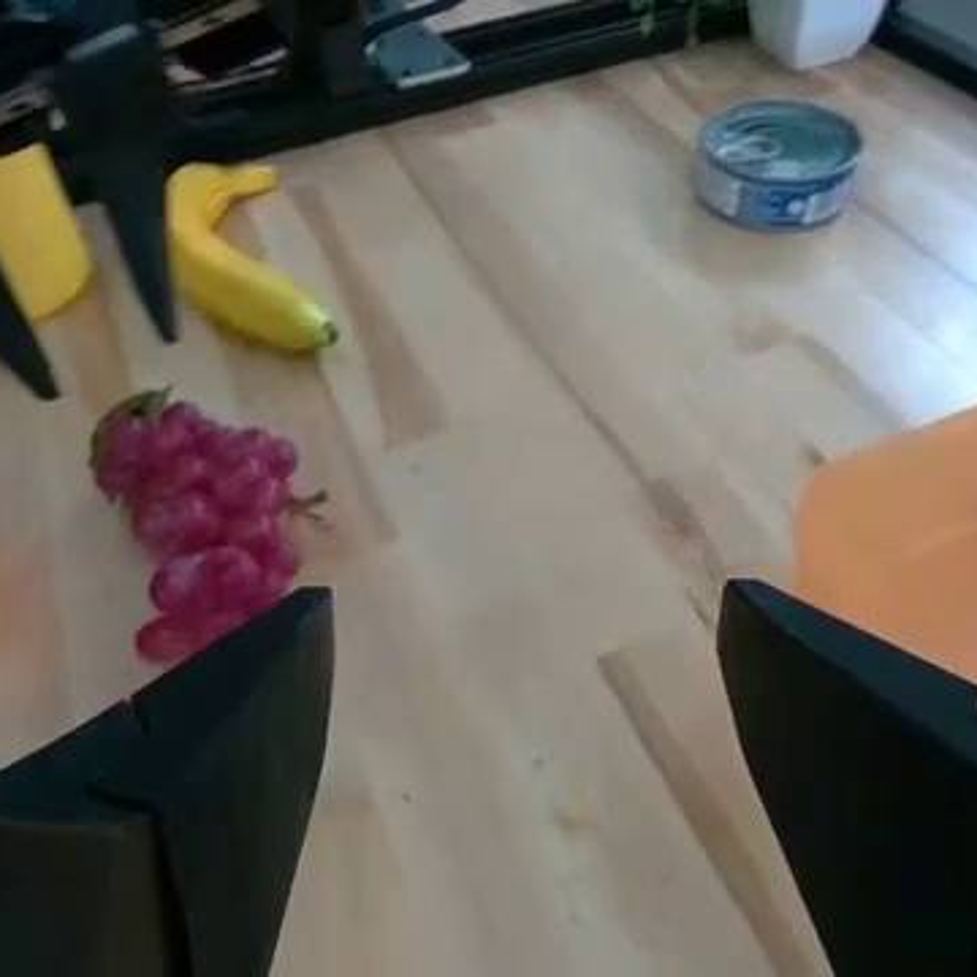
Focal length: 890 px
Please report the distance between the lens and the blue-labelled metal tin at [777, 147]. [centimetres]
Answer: 47.3 centimetres.
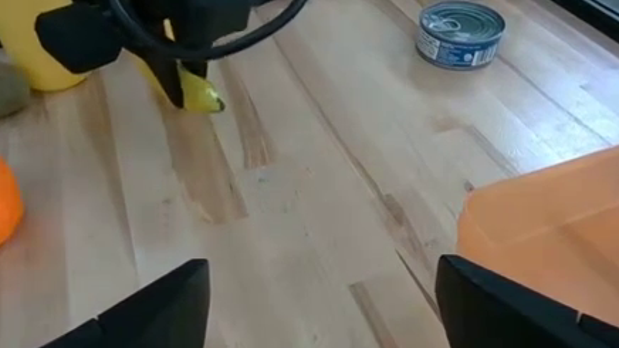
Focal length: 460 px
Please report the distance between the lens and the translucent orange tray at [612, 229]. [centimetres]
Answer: 33.5 centimetres.
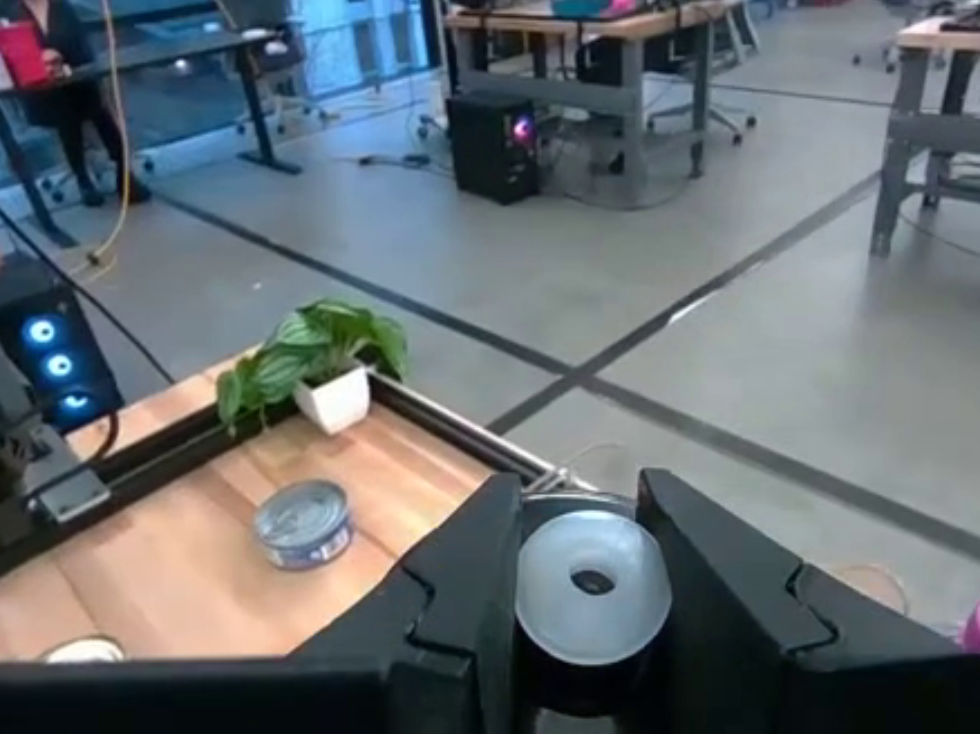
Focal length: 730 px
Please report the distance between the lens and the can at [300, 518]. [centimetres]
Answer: 65.2 centimetres.
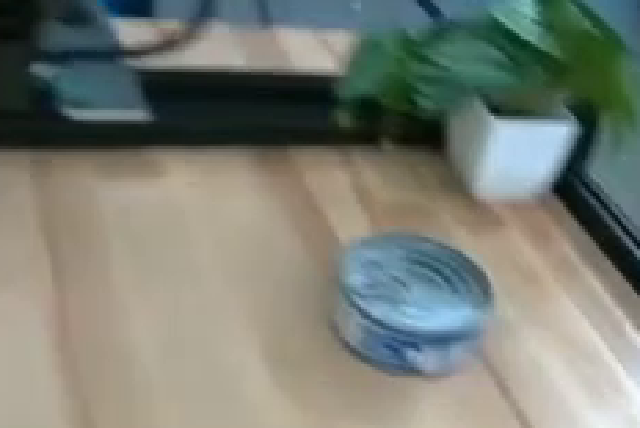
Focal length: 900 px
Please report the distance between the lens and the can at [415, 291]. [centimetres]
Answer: 48.5 centimetres.
